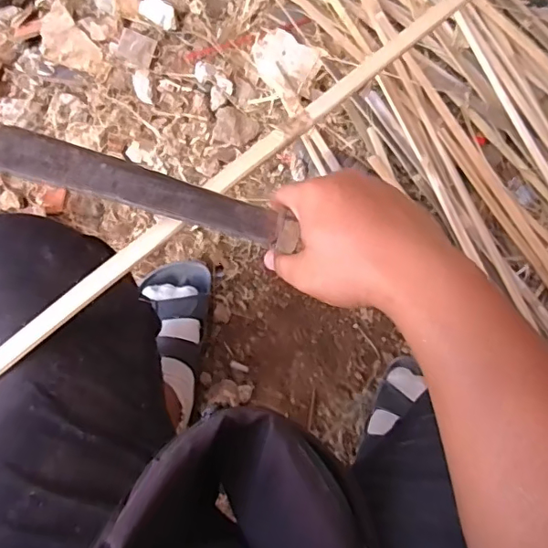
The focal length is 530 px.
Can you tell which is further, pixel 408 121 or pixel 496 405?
pixel 408 121

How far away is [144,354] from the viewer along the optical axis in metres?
0.421

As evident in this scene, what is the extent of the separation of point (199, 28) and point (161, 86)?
11.4 centimetres

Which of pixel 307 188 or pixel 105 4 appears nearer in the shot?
pixel 307 188

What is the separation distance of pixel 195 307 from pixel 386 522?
1.473 ft

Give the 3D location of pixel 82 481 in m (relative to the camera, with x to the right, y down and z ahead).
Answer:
(-0.125, 0.137, 0.373)

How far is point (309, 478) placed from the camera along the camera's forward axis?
0.332 meters

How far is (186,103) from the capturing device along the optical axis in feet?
2.769

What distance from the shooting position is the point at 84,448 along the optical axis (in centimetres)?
37.4

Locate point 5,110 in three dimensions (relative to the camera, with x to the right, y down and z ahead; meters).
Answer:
(-0.396, -0.245, 0.814)

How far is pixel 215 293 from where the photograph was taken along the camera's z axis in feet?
2.626

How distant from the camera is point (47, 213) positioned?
80.8 centimetres

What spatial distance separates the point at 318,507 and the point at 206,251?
0.535 m

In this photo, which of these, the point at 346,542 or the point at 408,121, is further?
the point at 408,121

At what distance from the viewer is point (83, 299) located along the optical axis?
35.1cm

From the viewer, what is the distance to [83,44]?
2.692 ft

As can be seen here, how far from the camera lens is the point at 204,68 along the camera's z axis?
834 mm

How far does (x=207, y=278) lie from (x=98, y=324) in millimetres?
390

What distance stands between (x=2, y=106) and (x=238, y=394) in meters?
0.550

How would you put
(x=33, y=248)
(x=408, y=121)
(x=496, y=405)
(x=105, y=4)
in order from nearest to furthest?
1. (x=496, y=405)
2. (x=33, y=248)
3. (x=408, y=121)
4. (x=105, y=4)

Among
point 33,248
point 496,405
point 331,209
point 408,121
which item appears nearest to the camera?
point 496,405

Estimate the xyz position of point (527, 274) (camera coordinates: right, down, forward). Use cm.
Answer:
(36.2, 0.0, 72.8)

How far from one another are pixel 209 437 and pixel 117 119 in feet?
2.132
